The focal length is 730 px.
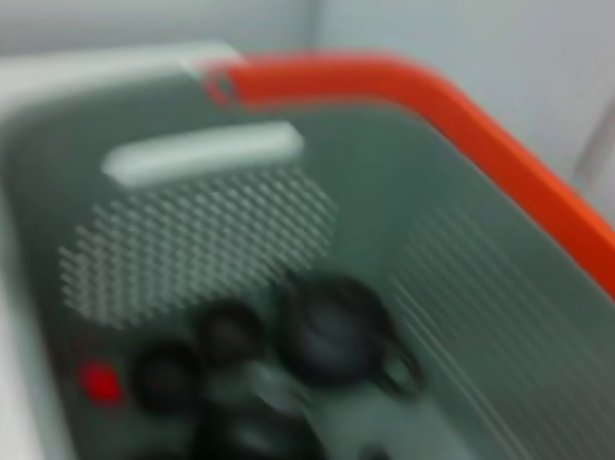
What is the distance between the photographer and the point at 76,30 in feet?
2.262

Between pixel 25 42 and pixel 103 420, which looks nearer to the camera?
pixel 103 420

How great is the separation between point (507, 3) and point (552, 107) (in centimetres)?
9.1

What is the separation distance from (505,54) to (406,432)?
11.68 inches

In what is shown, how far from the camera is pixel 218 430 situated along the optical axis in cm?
45.2

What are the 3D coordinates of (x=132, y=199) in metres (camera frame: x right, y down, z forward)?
(-0.103, -0.018, 0.431)

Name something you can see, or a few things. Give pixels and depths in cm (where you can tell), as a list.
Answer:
- bin (485, 322)
- teapot (334, 326): 47.8 cm

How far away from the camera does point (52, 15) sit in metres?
0.670

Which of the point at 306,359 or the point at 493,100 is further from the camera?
the point at 493,100

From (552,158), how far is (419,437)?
225 millimetres

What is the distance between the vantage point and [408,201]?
49.1 cm

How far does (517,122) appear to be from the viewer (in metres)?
0.570

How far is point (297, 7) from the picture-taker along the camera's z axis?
0.767 metres

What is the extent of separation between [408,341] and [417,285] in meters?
0.042

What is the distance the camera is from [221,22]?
743 millimetres

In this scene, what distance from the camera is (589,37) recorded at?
490mm

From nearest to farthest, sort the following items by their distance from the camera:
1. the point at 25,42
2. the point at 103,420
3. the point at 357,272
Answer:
the point at 103,420 → the point at 357,272 → the point at 25,42

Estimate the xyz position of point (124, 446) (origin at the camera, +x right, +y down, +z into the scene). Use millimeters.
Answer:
(-110, 131, 448)
